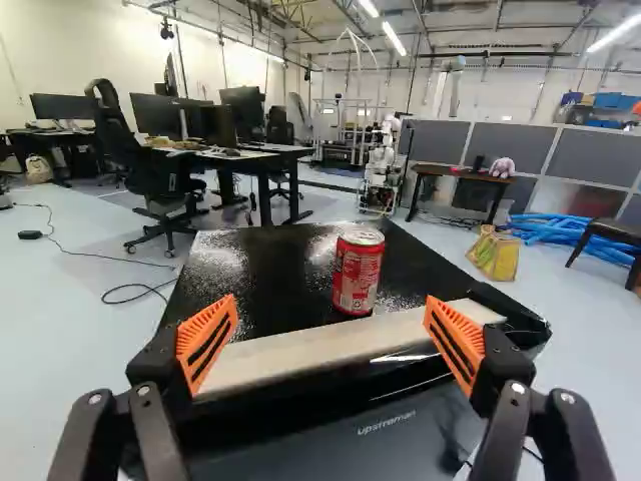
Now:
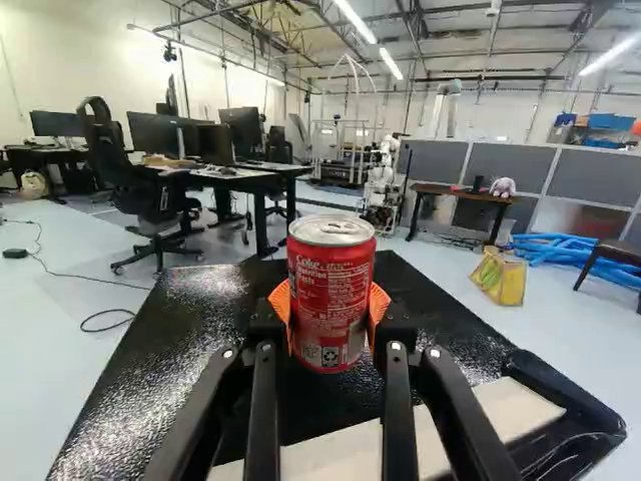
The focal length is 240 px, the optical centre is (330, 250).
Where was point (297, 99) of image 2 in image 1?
[297, 77]
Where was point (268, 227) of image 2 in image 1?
[272, 209]
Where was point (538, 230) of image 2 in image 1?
[536, 211]
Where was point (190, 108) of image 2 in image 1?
[188, 88]
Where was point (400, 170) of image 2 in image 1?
[401, 151]
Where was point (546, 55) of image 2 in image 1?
[554, 30]
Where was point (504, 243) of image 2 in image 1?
[502, 222]
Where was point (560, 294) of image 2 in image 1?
[552, 270]
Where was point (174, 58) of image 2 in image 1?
[171, 36]
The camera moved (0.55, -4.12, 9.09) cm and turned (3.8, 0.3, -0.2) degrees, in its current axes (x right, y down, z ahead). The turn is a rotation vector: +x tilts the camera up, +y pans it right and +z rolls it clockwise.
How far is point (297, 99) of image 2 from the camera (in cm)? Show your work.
Same point in image 1: (297, 77)
Lens distortion: small
Without the rotation = (297, 77) rotated by (-3.8, -0.3, 0.2) degrees = (298, 100)
Parallax in x = 298 - 297 = 1 px, too small to triangulate
Depth by eye ≈ 703.9 cm
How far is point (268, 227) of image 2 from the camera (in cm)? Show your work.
Same point in image 1: (272, 209)
Lens distortion: small
Without the rotation = (272, 209) rotated by (-3.8, -0.3, 0.2) degrees = (271, 225)
Parallax in x = 271 - 268 = 3 px, too small to triangulate
Depth by eye ≈ 304.3 cm
